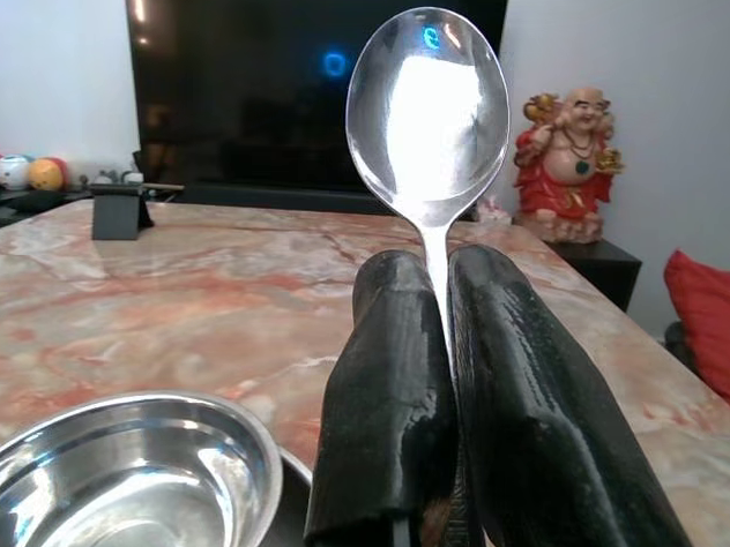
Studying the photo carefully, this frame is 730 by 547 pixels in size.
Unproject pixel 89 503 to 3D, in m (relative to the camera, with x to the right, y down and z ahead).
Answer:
(-0.143, 0.119, 0.242)

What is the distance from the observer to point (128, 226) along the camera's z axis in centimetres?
69.6

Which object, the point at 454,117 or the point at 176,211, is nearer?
the point at 454,117

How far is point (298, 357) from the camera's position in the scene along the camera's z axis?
41.9 cm

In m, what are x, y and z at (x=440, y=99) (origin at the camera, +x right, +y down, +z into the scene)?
(0.020, -0.045, 0.120)

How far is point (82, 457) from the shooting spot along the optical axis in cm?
25.0

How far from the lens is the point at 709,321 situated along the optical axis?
2.816ft

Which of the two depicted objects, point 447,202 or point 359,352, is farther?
point 447,202

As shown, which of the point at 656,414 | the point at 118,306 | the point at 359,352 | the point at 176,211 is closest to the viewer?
the point at 359,352

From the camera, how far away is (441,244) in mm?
110

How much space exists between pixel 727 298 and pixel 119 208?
1070 mm

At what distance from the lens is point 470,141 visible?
0.391 feet

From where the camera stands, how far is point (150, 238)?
2.332ft

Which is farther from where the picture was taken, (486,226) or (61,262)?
(486,226)

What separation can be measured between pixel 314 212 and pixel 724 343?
30.88 inches

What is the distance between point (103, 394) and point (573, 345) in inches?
14.79

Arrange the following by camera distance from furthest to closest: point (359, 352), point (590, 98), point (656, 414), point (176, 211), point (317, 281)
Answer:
point (590, 98), point (176, 211), point (317, 281), point (656, 414), point (359, 352)

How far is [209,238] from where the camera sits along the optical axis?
72.9 cm

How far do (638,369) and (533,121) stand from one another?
1.200 meters

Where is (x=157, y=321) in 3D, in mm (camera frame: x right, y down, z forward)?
(-206, 48, 466)

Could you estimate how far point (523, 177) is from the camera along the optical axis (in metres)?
1.475

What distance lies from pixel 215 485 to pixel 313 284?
34.1 centimetres

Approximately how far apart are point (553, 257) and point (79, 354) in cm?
66.9
